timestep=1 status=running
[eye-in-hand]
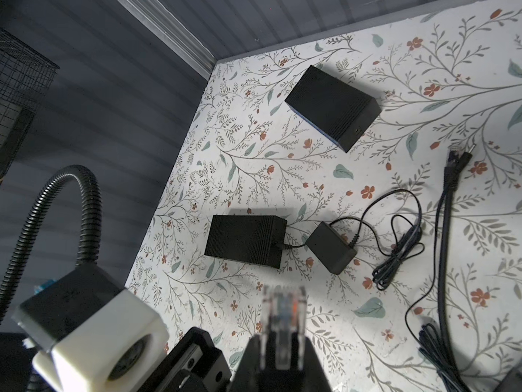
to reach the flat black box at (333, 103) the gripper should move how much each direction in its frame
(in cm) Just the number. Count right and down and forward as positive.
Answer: [7.6, -5.4, 30.3]
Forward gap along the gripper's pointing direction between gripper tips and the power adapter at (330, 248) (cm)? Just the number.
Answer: 17.2
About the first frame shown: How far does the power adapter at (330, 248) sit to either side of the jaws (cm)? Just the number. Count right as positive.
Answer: 6.0
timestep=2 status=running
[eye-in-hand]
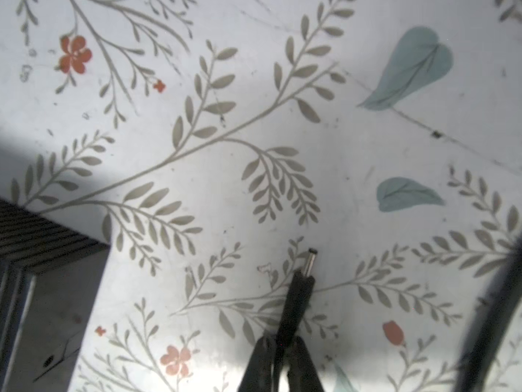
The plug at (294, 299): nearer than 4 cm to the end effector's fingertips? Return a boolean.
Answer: true
